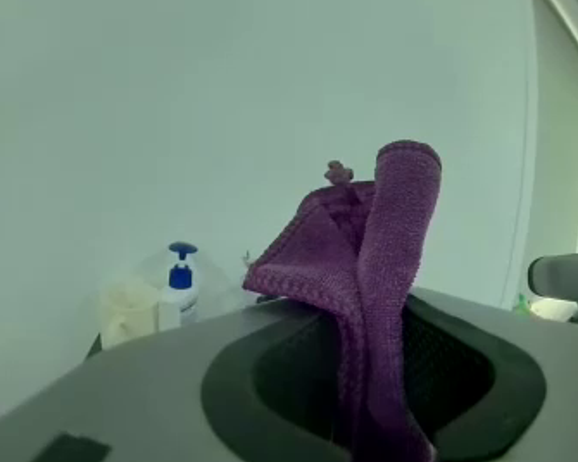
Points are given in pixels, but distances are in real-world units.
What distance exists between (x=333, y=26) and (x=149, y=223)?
0.46 metres

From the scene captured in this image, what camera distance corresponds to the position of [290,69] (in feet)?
1.25

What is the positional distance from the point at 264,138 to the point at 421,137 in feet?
1.11

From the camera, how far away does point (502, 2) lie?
1.476 feet

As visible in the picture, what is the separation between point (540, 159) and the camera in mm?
907

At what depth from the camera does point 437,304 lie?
8.0cm

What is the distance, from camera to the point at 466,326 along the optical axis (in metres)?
0.07

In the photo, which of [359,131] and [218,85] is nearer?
[218,85]

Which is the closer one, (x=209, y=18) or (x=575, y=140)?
(x=209, y=18)

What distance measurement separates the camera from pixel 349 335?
87 mm

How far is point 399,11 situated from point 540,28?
1.41 m

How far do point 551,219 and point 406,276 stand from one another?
175.7 cm

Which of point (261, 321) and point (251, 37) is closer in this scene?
point (261, 321)

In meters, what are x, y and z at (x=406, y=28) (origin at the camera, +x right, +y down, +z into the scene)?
(0.238, -0.431, 0.406)

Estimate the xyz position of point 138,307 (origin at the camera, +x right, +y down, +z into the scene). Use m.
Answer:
(-0.192, 0.103, 0.337)

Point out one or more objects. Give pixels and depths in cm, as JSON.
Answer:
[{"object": "cloth", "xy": [375, 302], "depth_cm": 8.4}]

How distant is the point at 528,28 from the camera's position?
506 millimetres

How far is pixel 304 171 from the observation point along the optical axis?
0.43 metres
